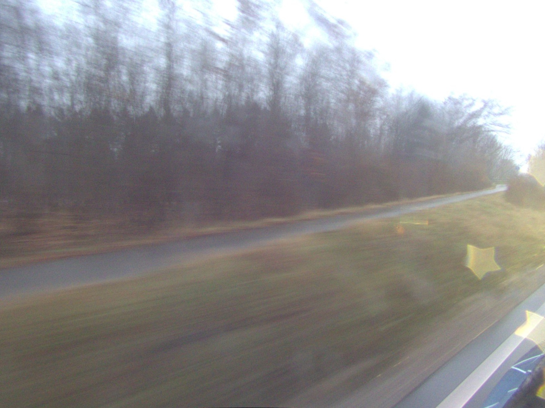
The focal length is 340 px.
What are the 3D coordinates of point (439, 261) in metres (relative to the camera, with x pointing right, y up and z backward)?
(3.64, -1.20, -7.66)

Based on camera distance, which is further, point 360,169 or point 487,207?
point 487,207

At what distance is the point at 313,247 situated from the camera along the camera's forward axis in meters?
6.04

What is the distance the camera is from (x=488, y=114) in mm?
35084

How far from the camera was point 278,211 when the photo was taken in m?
11.6

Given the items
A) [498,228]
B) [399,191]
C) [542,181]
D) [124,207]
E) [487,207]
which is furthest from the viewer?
[542,181]

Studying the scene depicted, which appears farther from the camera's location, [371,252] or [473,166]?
[473,166]

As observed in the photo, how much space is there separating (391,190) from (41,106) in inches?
694

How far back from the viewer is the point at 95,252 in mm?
5438

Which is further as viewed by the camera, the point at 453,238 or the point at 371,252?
the point at 453,238

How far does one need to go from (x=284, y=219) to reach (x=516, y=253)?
6.73m

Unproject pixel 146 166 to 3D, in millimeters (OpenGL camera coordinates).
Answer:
(-3008, 853, -7862)

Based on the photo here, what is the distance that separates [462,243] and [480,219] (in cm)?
432

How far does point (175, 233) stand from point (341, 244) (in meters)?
3.96

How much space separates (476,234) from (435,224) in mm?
1650

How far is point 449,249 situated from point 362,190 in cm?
837

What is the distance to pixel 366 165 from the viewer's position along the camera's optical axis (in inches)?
702

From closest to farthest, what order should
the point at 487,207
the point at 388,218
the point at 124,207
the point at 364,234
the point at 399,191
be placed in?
1. the point at 364,234
2. the point at 124,207
3. the point at 388,218
4. the point at 487,207
5. the point at 399,191

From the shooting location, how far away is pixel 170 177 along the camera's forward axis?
9.26m

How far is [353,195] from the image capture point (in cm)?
1591

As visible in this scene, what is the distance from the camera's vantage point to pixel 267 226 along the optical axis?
9442 mm

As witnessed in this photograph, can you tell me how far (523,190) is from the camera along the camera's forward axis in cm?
2551

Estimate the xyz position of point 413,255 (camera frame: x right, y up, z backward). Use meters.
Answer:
(3.19, -1.13, -7.91)
